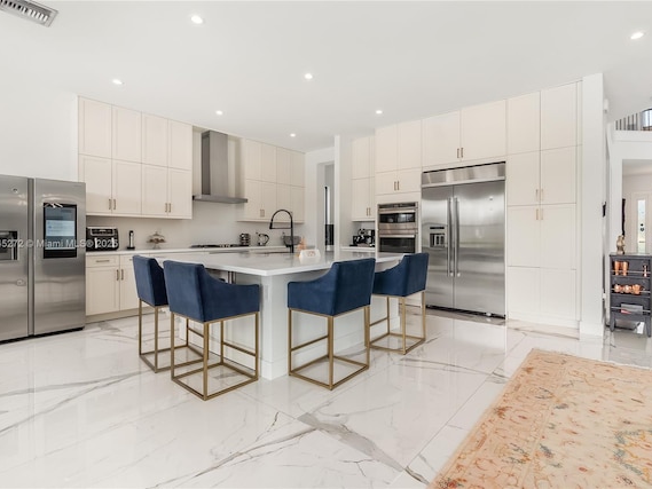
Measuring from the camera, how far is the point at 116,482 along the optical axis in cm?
147

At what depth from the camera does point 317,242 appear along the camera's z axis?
22.1ft

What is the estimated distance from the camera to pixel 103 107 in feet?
14.1

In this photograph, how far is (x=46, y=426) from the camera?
1926mm

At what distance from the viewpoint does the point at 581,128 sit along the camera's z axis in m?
3.53

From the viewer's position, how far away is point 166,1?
2449 millimetres

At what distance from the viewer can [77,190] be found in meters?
3.84

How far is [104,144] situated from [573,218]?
555 centimetres

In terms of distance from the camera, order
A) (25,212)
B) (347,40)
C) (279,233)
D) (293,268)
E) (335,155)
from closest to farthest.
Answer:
(293,268) → (347,40) → (25,212) → (335,155) → (279,233)

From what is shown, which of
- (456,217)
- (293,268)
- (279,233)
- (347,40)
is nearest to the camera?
(293,268)

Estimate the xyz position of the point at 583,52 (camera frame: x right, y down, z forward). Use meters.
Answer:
(2.33, -1.74, 2.99)

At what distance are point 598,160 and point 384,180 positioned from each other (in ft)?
8.58

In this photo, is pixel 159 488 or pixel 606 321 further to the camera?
pixel 606 321

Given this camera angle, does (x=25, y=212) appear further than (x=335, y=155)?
No

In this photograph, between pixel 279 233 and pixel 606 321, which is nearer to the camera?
pixel 606 321

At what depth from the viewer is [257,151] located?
19.7 feet

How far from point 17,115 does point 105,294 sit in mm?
2189

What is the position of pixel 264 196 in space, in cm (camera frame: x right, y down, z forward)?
(-109, -86, 611)

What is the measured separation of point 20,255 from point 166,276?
2.29 metres

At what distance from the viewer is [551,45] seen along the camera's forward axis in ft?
9.49

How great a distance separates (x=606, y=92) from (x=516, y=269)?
2.31 m

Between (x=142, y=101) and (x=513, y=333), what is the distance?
16.5ft

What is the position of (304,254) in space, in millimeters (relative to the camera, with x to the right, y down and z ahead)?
(-176, 84, 2815)
